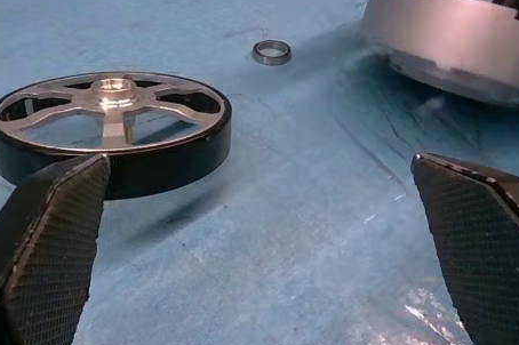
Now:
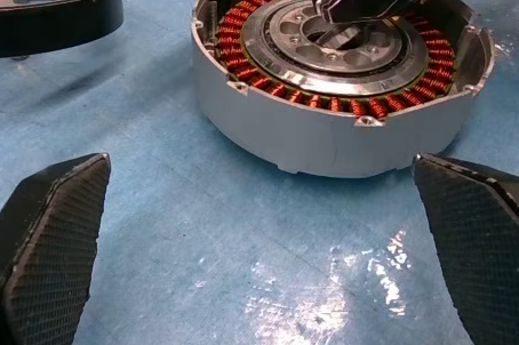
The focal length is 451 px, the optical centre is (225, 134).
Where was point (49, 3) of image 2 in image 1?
[162, 146]
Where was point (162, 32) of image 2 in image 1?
[268, 153]
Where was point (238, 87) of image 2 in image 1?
moved
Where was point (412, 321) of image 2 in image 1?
out of view
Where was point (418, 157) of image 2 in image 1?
on the gripper
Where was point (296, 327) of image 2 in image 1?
out of view
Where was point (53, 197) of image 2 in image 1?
on the gripper
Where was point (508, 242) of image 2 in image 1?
on the gripper
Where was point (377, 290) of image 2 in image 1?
out of view
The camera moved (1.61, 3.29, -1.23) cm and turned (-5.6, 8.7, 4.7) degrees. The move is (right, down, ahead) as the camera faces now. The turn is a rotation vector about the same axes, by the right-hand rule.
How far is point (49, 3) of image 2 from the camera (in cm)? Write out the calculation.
Same point in image 1: (162, 146)
Lens distortion: small
Without the rotation = (162, 146) rotated by (5.6, -8.7, -4.7) degrees = (89, 110)
Parallax in y = 110 - 3 = 107 px
Pixels from centre = 110 - 134 = -24 px
Depth = (focal length * move down - pixels from centre * move ahead) / parallax = (451 * 3.29 - (-24) * (-1.23)) / 107 = (1483.79 - 29.52) / 107 = 1454.27 / 107 = 13.6 cm
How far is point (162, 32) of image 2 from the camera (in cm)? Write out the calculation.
Same point in image 1: (268, 153)
Lens distortion: small
Without the rotation = (268, 153) rotated by (5.6, -8.7, -4.7) degrees = (199, 108)
Parallax in y = 108 - 32 = 76 px
Pixels from centre = 108 - 134 = -26 px
Depth = (focal length * move down - pixels from centre * move ahead) / parallax = (451 * 3.29 - (-26) * (-1.23)) / 76 = (1483.79 - 31.98) / 76 = 1451.81 / 76 = 19.1 cm
